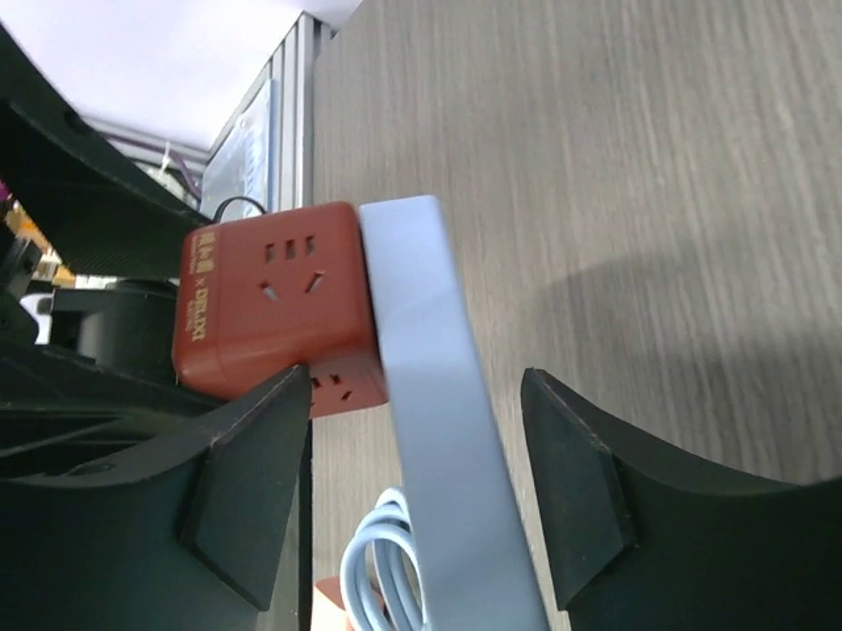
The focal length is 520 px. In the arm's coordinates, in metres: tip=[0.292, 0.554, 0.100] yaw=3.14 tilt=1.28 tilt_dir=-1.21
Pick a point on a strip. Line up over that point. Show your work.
Strip: at (434, 421)
Spot straight below the gripper: (413, 377)
Offset right in the picture ~ 0.013 m
Offset up in the picture ~ -0.013 m
Picture right, in the arm's axes = (cos(yaw), sin(yaw)) = (cos(3.14), sin(3.14)) = (-1.000, 0.002)
Picture up, in the arm's axes = (-sin(yaw), cos(yaw)) = (-0.002, -1.000)
Move = offset right * picture right + offset up * picture up = 0.013 * (-1.000, 0.002) + (-0.013) * (-0.002, -1.000) = (-0.013, 0.013) m
Goal = tip + move = (0.292, 0.554) + (-0.013, 0.013) = (0.279, 0.567) m
Length of the move = sqrt((-0.013)**2 + 0.013**2) = 0.018 m
Already lined up (within 0.02 m)? 0.018 < 0.02, so yes
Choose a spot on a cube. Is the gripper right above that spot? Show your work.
Cube: at (270, 309)
Spot straight below the gripper: (413, 377)
Offset right in the picture ~ -0.022 m
Offset up in the picture ~ 0.018 m
Picture right, in the arm's axes = (cos(yaw), sin(yaw)) = (cos(3.14), sin(3.14)) = (-1.000, 0.002)
Picture up, in the arm's axes = (-sin(yaw), cos(yaw)) = (-0.002, -1.000)
Move = offset right * picture right + offset up * picture up = -0.022 * (-1.000, 0.002) + 0.018 * (-0.002, -1.000) = (0.022, -0.018) m
Goal = tip + move = (0.292, 0.554) + (0.022, -0.018) = (0.314, 0.536) m
Length of the move = sqrt(0.022**2 + (-0.018)**2) = 0.028 m
Lined up (within 0.02 m)? 0.028 >= 0.02, so no
